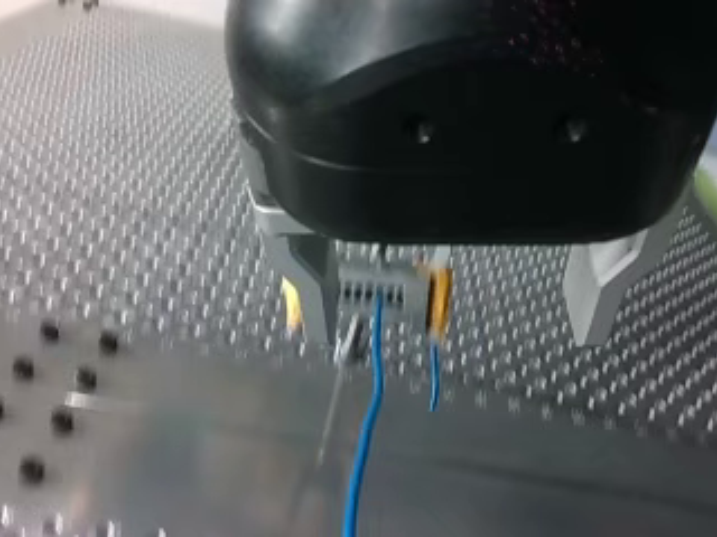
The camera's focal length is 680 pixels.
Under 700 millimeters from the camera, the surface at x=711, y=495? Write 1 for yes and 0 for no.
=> 1
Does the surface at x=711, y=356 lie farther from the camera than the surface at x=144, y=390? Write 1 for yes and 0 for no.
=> 1
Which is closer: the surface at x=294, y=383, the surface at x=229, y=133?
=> the surface at x=294, y=383
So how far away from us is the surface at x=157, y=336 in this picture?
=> 383 millimeters
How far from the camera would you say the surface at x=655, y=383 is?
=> 442 millimeters
